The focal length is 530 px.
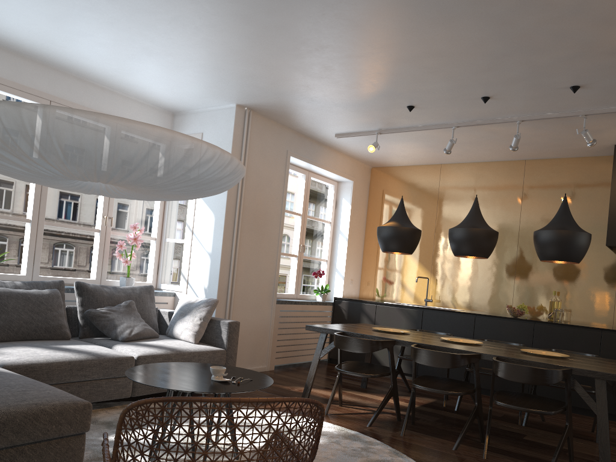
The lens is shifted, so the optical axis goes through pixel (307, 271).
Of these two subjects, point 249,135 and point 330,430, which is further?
point 249,135

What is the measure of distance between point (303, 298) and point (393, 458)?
12.2 feet

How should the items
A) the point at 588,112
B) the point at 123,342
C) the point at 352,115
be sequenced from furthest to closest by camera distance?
the point at 352,115, the point at 588,112, the point at 123,342

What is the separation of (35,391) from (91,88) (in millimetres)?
3572

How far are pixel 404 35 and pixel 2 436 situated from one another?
328cm

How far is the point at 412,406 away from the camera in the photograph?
4.24m

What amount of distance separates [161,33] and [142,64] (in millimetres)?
712

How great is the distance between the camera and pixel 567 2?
3.01 m

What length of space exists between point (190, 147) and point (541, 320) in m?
4.63

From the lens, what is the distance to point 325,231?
1143 inches

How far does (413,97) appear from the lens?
473cm

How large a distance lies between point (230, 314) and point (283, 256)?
4639 centimetres

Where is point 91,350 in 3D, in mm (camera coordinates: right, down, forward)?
(-1559, 573, 3836)

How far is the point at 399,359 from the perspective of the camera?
18.0 ft

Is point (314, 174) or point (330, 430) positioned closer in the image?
point (330, 430)

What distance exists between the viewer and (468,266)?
22.3ft

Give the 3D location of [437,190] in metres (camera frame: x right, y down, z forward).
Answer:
(1.72, -1.08, 7.10)

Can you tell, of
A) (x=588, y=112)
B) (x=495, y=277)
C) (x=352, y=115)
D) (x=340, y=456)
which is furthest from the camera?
(x=495, y=277)

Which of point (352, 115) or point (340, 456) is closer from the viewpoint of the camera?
point (340, 456)

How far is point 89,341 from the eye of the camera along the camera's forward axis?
4348 mm

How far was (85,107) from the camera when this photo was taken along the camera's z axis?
5.08 metres

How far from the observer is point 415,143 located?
6209 mm

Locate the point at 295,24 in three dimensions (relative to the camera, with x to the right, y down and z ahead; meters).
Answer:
(-0.09, -1.66, 3.58)
